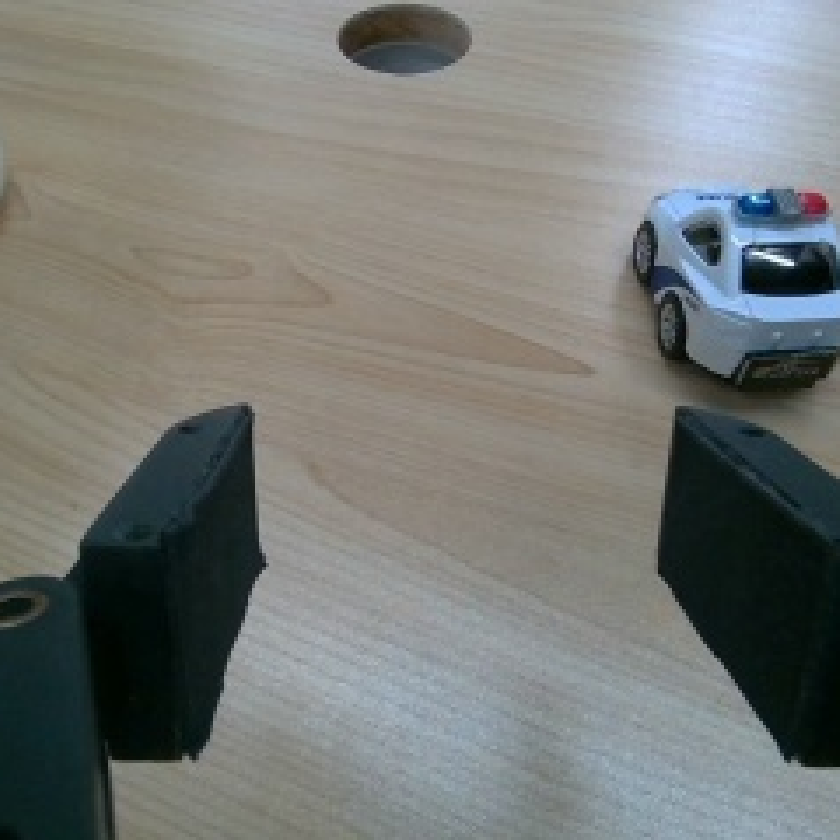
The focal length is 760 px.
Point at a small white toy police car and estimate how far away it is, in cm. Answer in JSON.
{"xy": [743, 271], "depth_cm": 17.1}
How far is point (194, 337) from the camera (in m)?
0.200
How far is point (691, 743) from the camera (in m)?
0.143
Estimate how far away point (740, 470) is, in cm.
8.5
